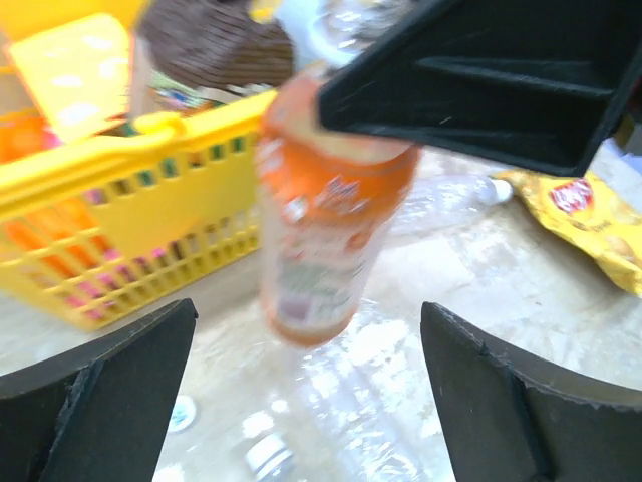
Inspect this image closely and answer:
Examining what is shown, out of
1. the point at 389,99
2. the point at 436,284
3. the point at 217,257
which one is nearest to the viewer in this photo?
the point at 389,99

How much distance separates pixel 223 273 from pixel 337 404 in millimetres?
185

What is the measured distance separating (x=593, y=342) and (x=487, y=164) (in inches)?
11.06

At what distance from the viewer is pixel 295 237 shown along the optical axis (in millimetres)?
170

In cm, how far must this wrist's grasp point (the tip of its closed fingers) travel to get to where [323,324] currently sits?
8.9

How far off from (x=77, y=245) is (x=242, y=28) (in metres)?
0.185

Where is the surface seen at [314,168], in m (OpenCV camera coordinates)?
(-0.005, -0.028, 0.143)

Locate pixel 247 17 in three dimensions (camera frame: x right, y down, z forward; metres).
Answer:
(-0.055, -0.155, 0.266)

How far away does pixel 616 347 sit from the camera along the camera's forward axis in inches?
17.93

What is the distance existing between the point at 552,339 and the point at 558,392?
0.448 metres

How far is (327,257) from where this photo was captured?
176 mm

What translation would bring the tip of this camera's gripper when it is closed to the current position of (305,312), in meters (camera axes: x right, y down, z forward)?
(-0.004, 0.014, 0.073)

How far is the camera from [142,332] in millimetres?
107

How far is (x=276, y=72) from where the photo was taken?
0.293 m

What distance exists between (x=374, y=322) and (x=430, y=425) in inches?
4.51

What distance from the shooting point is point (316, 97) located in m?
0.123

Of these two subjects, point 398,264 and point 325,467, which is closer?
point 325,467

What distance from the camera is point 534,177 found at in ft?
1.703

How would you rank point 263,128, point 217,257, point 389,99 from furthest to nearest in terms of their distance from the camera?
point 217,257, point 263,128, point 389,99

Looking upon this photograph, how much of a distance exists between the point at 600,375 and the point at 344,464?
0.307 metres

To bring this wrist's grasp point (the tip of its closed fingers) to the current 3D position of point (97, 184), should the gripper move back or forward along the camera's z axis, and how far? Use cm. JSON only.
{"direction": "forward", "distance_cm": 6.2}

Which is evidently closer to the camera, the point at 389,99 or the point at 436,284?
the point at 389,99

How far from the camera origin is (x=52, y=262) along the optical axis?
0.853 feet

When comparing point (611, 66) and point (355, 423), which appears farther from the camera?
point (355, 423)

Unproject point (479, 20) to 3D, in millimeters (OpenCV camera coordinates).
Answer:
(38, -56, 98)

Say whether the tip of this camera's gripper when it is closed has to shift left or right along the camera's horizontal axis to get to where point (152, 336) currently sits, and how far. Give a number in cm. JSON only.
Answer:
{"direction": "left", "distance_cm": 4.2}

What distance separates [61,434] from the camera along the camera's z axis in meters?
0.074
